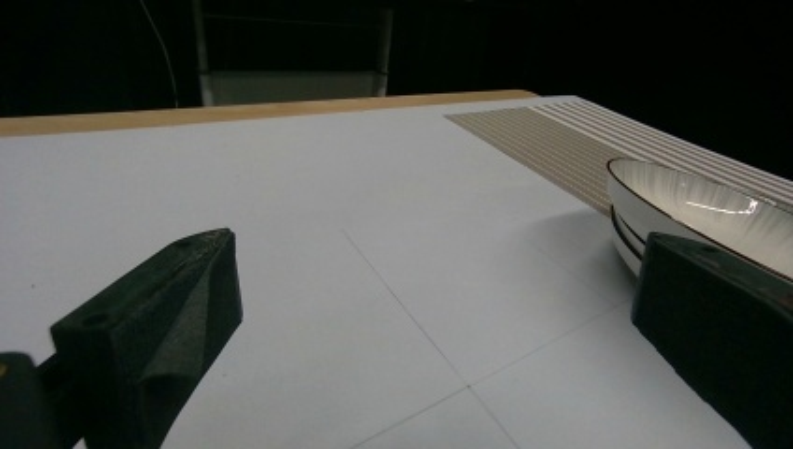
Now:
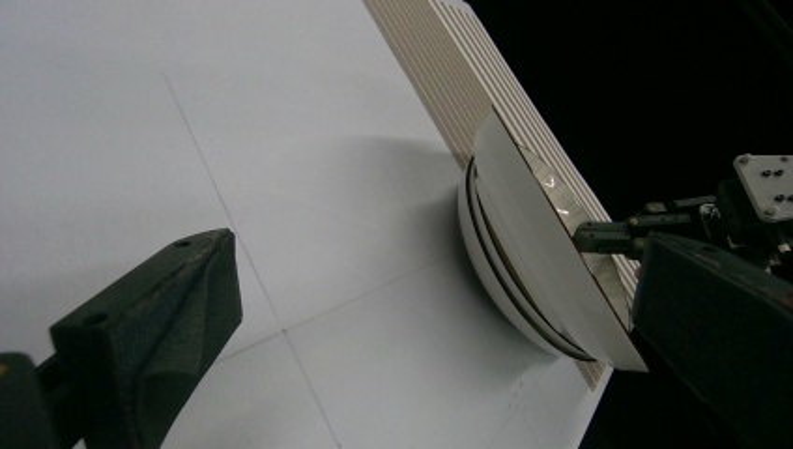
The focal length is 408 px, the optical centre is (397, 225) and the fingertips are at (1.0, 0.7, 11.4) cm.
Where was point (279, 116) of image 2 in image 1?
[427, 230]
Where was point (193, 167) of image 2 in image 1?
[370, 279]
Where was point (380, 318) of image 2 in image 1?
[566, 367]
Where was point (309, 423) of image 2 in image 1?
out of view
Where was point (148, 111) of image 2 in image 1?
[334, 251]
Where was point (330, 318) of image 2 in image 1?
[511, 372]
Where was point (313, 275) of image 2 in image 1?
[485, 339]
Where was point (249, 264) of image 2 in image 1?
[427, 338]
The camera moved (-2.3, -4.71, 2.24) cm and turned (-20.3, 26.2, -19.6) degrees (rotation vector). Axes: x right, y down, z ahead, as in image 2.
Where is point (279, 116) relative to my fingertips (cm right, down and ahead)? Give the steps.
Match in image 1: (427, 230)
Lens distortion: small
Without the rotation = (427, 230) rotated by (20.3, -26.2, 19.6) degrees = (254, 51)
Parallax in y = 51 - 116 = -65 px
Pixels from centre = 51 - 225 = -174 px
Depth = (focal length × move down - pixels from centre × move ahead) / parallax = (408 × (-4.71) - (-174) × 2.24) / (-65) = (-1921.68 - (-389.76)) / (-65) = -1531.92 / (-65) = 23.6 cm
Right of the camera = (x - centre x) × depth / focal length = (279 - 397) × 23.6 / 408 = -6.8 cm
Down from the camera = (y - centre y) × depth / focal length = (116 - 225) × 23.6 / 408 = -6.3 cm
Offset = (right, down, depth) - fingertips = (-6.8, -6.3, 23.6) - (1.0, 0.7, 11.4) = (-7.8, -7.0, 12.2) cm
Between the fingers? no
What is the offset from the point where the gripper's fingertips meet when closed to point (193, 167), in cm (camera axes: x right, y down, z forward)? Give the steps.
Match in image 1: (370, 279)
Lens distortion: small
Without the rotation = (370, 279) rotated by (20.3, -26.2, 19.6) degrees = (167, 78)
Parallax in y = 78 - 167 = -89 px
Pixels from centre = 78 - 225 = -147 px
Depth = (focal length × move down - pixels from centre × move ahead) / parallax = (408 × (-4.71) - (-147) × 2.24) / (-89) = (-1921.68 - (-329.28)) / (-89) = -1592.4 / (-89) = 17.9 cm
Right of the camera = (x - centre x) × depth / focal length = (193 - 397) × 17.9 / 408 = -8.9 cm
Down from the camera = (y - centre y) × depth / focal length = (167 - 225) × 17.9 / 408 = -2.5 cm
Offset = (right, down, depth) - fingertips = (-8.9, -2.5, 17.9) - (1.0, 0.7, 11.4) = (-9.9, -3.2, 6.5) cm
Between the fingers? no
